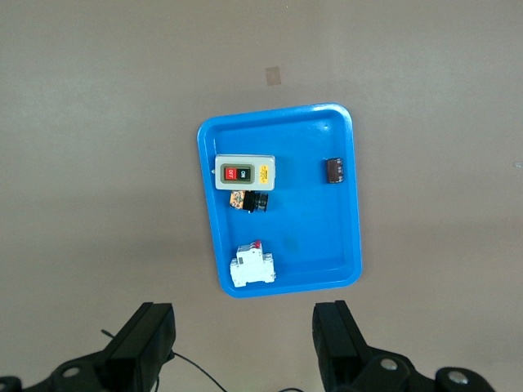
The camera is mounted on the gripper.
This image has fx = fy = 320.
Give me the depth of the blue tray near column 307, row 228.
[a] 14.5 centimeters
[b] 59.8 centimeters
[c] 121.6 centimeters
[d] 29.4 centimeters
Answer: [b]
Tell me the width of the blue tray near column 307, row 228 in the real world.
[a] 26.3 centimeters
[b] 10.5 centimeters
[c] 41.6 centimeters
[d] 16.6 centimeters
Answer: [a]
